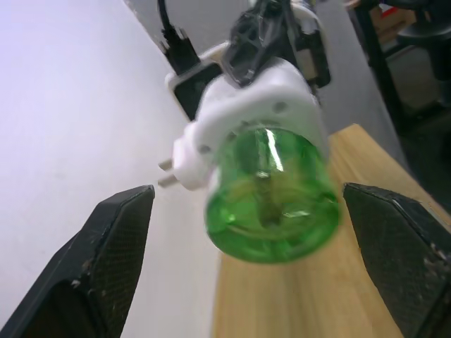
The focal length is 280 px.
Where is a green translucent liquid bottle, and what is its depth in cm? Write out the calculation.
Pixel: (273, 207)
Opposite edges: (266, 262), (284, 130)
Size in the image = √((284 - 266)² + (262 - 130)²) = 133 px
Physical size ≈ 4.8 cm
Depth = focal length × physical size / size in the image = 280 × 4.8 / 133 = 10.1 cm
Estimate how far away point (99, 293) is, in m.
0.061
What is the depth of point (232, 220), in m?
0.095
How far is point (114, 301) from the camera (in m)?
0.068
